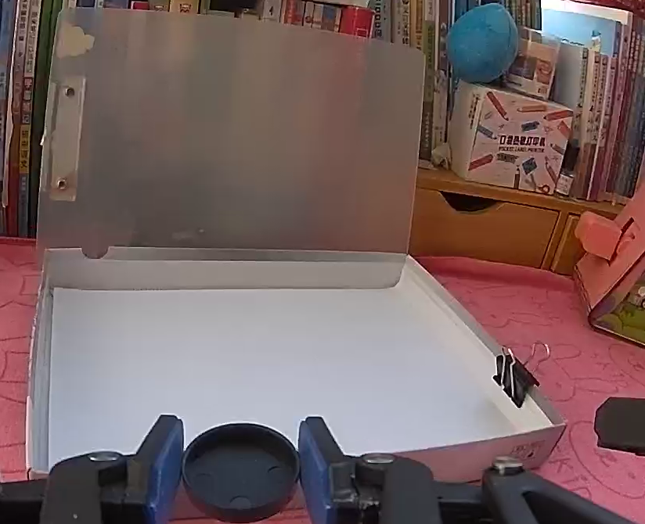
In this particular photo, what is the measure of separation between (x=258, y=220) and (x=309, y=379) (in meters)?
0.171

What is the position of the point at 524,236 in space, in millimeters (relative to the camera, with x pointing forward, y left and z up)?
(607, -218, 29)

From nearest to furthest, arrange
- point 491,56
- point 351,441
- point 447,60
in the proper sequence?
1. point 351,441
2. point 491,56
3. point 447,60

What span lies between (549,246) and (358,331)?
303mm

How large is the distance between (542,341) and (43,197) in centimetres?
43.8

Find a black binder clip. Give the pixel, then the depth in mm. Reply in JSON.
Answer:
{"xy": [515, 378], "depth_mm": 370}

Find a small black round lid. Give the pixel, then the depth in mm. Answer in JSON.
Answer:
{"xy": [241, 478], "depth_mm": 147}

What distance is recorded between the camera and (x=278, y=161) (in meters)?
0.485

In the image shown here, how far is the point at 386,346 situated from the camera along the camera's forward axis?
0.421 meters

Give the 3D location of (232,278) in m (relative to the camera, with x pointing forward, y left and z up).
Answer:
(0.451, 0.070, -0.013)

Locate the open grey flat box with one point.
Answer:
[517,449]

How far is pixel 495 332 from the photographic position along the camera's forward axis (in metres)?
0.490

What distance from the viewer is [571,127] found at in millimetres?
597

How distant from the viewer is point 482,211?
585 millimetres

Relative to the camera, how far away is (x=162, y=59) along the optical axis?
0.439 m

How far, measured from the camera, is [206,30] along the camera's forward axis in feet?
1.462

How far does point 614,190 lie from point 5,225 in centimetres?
67.6

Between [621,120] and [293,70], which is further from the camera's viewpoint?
[621,120]

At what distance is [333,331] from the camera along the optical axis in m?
0.427

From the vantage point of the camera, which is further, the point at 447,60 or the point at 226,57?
the point at 447,60
